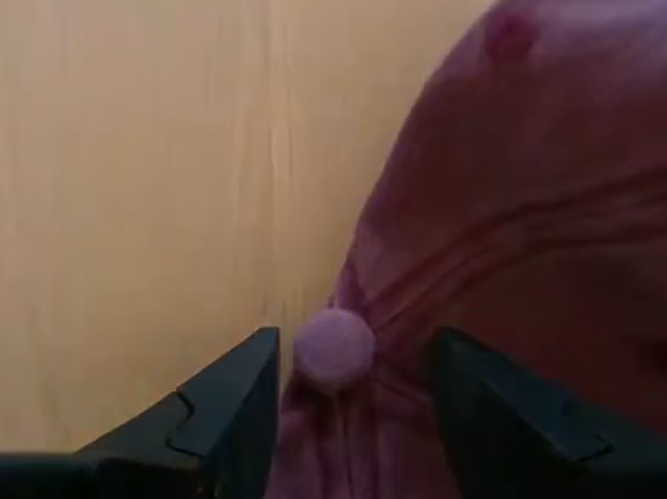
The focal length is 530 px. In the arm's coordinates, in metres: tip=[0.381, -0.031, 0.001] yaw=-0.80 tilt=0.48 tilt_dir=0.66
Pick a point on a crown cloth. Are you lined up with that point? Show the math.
Crown cloth: at (322, 450)
Spot straight below the gripper: (360, 351)
Offset right in the image ≈ -0.008 m
Offset up in the image ≈ -0.020 m
Image right, in the arm's axes = (cos(yaw), sin(yaw)) = (cos(-0.80), sin(-0.80)) = (0.697, -0.717)
Image up, in the arm's axes = (-sin(yaw), cos(yaw)) = (0.717, 0.697)
Move = offset right × image right + offset up × image up = -0.008 × (0.697, -0.717) + (-0.020) × (0.717, 0.697) = (-0.020, -0.008) m
Goal = tip + move = (0.381, -0.031) + (-0.020, -0.008) = (0.361, -0.039) m
Distance to move = √((-0.020)² + (-0.008)²) = 0.022 m
Lined up (within 0.02 m)? 0.022 ≥ 0.02, so no
